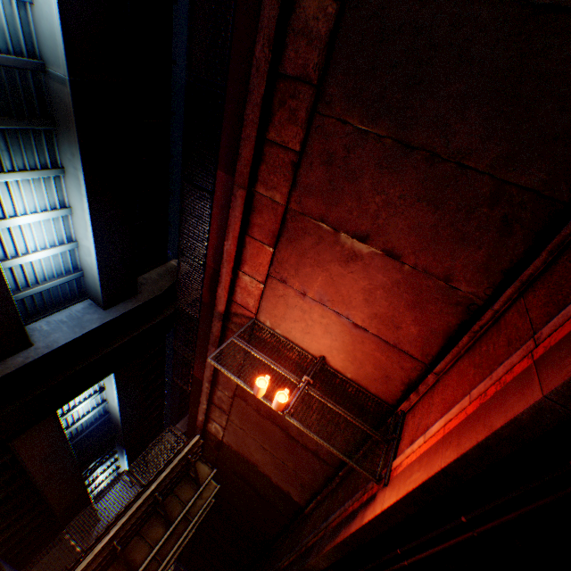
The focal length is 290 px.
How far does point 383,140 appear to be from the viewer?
527 centimetres

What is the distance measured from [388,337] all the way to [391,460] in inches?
105

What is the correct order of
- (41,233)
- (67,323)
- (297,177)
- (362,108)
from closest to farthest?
(362,108) < (297,177) < (41,233) < (67,323)

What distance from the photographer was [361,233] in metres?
6.20

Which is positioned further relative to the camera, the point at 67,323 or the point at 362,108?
the point at 67,323

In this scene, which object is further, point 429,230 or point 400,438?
point 400,438

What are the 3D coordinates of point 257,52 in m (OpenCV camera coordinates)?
(-0.54, -4.51, 5.52)

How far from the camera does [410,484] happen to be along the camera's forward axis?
4.92 meters

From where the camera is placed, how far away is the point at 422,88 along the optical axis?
469 centimetres

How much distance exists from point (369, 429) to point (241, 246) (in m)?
5.76

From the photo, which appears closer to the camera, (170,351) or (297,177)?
(297,177)

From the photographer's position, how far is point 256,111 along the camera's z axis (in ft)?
19.7

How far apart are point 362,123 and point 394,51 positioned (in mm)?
1097

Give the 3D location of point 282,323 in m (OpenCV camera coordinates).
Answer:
(-0.09, 1.13, 8.50)

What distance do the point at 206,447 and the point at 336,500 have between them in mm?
8515

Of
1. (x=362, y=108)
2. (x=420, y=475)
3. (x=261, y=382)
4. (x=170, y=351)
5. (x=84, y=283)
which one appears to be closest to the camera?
(x=420, y=475)

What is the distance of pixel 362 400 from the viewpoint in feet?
26.9

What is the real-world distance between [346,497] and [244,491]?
9.22 metres

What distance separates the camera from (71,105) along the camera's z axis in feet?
32.4

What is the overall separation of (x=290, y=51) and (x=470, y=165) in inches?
153

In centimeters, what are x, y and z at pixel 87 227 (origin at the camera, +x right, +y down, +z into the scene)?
(-883, -257, 1275)

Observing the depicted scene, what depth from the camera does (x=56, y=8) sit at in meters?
8.43

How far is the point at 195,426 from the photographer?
15031 mm
